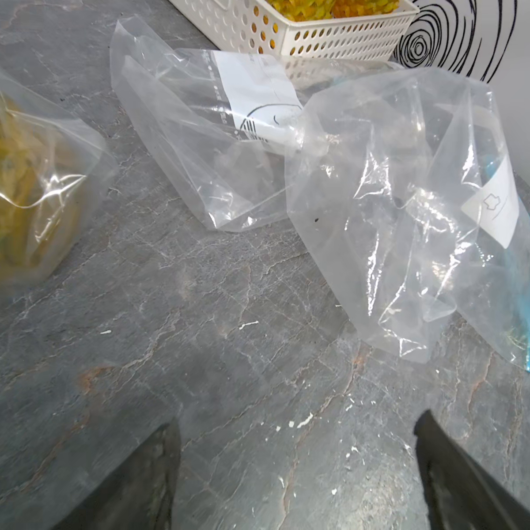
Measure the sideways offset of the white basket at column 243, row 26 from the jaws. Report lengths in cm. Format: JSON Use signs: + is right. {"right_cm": -5.8}
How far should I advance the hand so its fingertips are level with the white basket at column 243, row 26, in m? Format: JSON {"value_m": 0.353}
